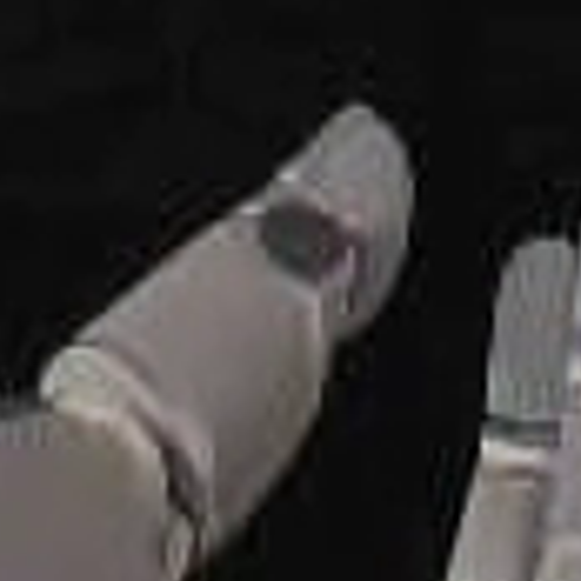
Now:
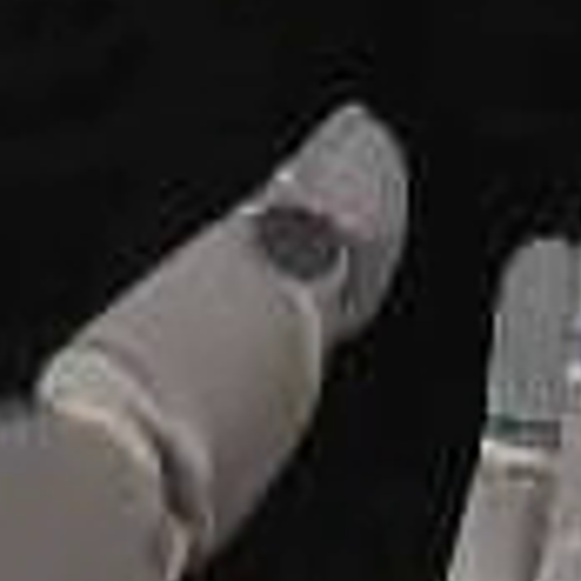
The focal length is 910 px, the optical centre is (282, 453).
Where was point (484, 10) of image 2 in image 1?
[501, 40]
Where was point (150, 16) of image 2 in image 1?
[170, 40]
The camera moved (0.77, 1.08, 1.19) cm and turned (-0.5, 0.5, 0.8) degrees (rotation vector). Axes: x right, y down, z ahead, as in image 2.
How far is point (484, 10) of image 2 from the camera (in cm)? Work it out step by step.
In image 1: (501, 40)
Lens distortion: too large to triangulate
Depth by eye ~ 87.1 cm
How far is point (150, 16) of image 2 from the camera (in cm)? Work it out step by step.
In image 1: (170, 40)
Lens distortion: too large to triangulate
Depth by eye ~ 92.6 cm
